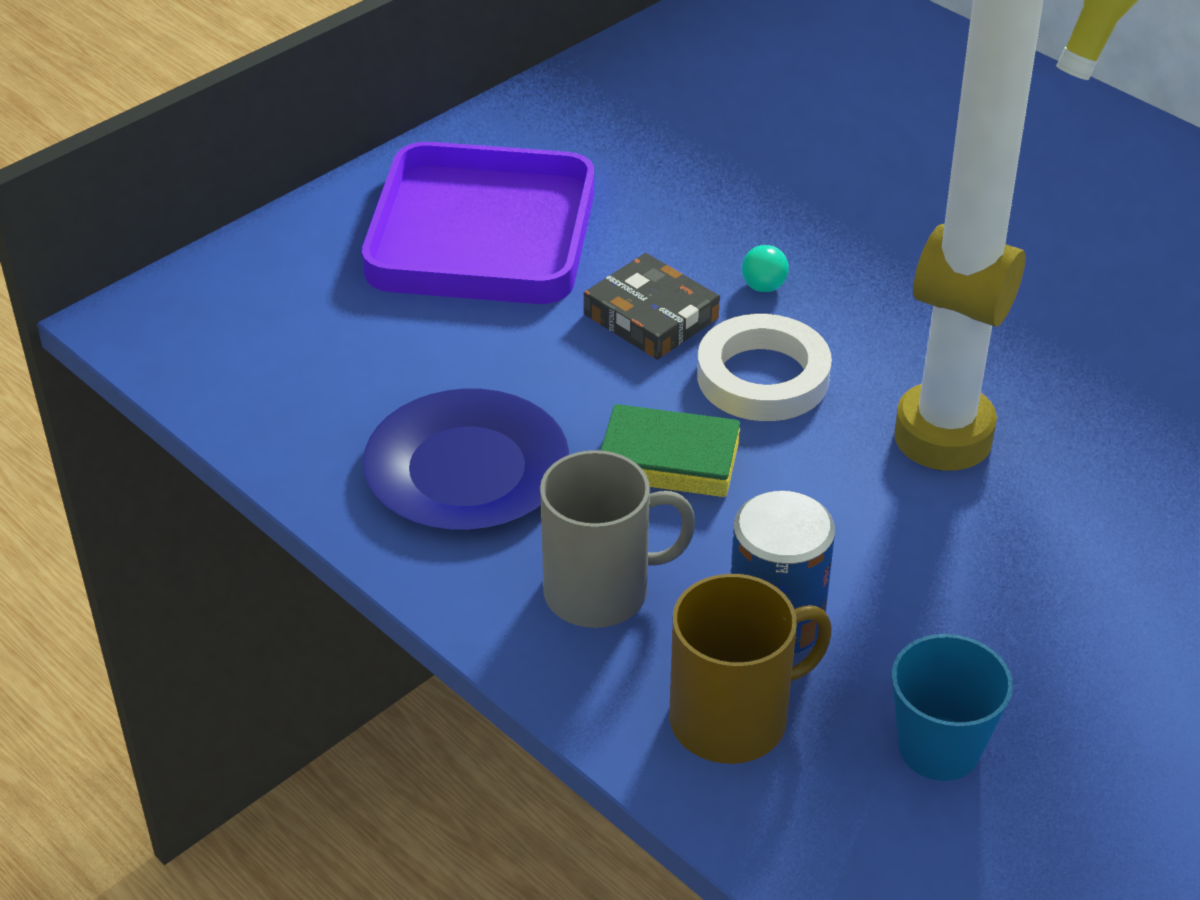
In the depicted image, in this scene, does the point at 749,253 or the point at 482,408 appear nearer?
the point at 482,408

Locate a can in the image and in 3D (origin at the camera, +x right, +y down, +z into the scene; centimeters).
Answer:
(787, 551), at (13.5, 7.3, 142.6)

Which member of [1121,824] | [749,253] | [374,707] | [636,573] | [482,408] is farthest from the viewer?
[374,707]

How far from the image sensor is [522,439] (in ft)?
5.464

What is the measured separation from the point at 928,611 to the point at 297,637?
0.989 meters

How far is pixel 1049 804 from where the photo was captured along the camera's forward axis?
55.04 inches

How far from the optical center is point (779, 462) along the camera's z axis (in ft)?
5.429

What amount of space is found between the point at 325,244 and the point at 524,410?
31.7 cm

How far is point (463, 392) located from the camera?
169.8 cm

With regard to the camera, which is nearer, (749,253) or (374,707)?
(749,253)

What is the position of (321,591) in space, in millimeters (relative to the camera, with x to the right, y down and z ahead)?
(-323, 164, 2297)

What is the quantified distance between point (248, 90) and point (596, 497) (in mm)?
573

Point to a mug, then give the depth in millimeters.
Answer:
(601, 555), 1466 millimeters

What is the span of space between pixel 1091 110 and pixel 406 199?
71.1 cm

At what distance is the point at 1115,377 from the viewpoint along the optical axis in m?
1.734

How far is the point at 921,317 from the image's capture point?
5.886 ft

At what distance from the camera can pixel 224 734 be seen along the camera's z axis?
230.1cm

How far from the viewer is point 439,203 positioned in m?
1.917

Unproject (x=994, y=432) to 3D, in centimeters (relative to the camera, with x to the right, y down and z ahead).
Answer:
(32.8, -1.5, 164.9)
